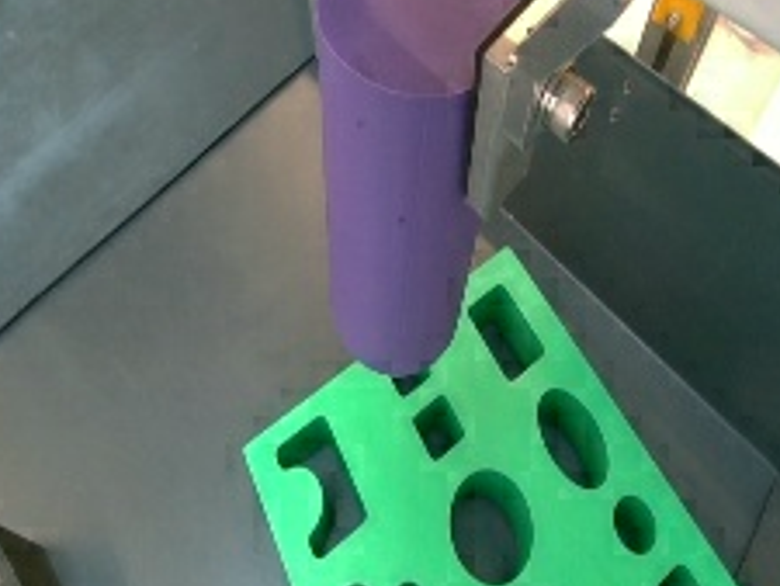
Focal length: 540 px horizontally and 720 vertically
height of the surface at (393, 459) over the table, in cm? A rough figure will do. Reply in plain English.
It's 5 centimetres up.
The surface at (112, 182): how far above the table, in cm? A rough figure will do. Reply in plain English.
It's 2 centimetres up.
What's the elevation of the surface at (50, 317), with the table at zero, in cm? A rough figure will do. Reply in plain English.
It's 0 centimetres up.
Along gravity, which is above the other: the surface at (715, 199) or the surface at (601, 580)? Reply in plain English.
The surface at (715, 199) is higher.
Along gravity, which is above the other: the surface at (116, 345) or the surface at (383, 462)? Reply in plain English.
The surface at (383, 462) is higher.
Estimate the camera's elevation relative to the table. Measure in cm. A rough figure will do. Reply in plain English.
It's 41 centimetres up.
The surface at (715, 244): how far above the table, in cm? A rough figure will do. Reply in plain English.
Its height is 10 centimetres.
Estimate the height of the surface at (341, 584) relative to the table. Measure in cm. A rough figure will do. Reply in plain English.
Its height is 5 centimetres.
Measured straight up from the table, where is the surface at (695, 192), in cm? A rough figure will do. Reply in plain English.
It's 12 centimetres up.
